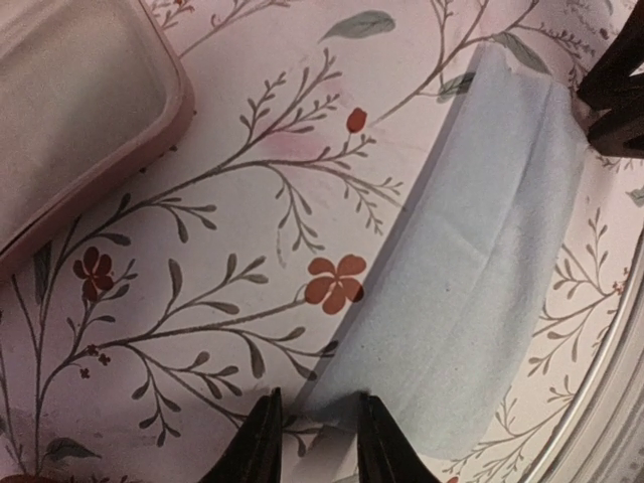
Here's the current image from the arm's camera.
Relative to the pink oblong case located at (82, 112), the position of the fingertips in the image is lower.
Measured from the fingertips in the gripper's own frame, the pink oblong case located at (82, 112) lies 7.5 cm to the left, 8.6 cm up and 3.1 cm forward.
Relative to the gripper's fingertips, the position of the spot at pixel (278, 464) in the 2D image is lower.
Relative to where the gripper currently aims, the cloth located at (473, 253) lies 4.9 cm to the right and 3.8 cm up.
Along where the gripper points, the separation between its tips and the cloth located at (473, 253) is 2.8 cm.
